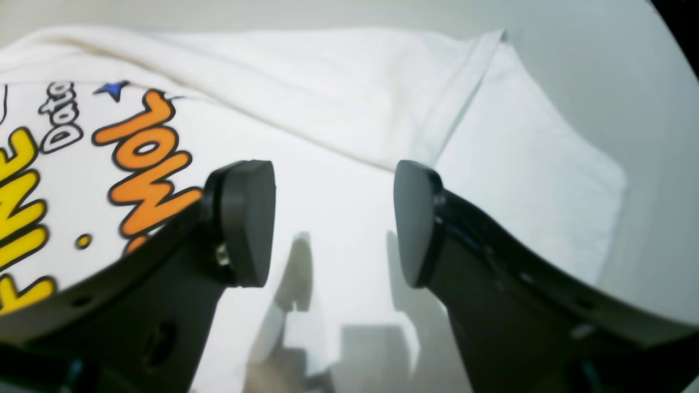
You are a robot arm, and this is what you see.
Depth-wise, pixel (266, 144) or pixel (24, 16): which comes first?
pixel (266, 144)
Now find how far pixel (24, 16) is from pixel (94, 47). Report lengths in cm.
10.4
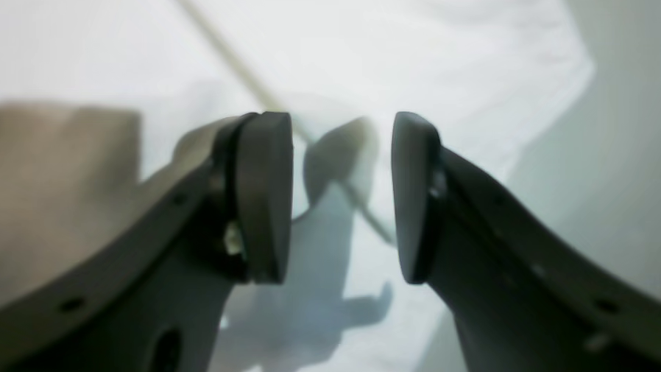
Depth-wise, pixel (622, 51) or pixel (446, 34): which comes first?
pixel (446, 34)
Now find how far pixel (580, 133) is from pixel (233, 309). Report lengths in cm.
21.2
